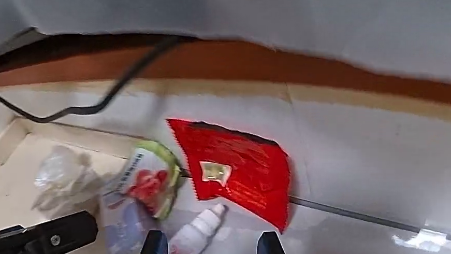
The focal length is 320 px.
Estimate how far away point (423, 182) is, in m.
0.214
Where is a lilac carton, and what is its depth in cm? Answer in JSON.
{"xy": [120, 227], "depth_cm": 31.0}
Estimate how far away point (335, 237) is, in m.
0.268
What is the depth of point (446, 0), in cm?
9.0
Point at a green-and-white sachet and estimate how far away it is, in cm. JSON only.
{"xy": [151, 181], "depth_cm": 34.1}
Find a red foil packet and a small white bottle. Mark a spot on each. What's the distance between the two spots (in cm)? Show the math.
Red foil packet: pixel (237, 171), depth ≈ 30.3 cm
Small white bottle: pixel (196, 239), depth ≈ 31.4 cm
Difference across the image ≈ 7.8 cm
Depth difference = 31.4 - 30.3 = 1.1 cm
Distance = √(difference across the image² + depth difference²) = √(7.8² + 1.1²) = 7.9 cm
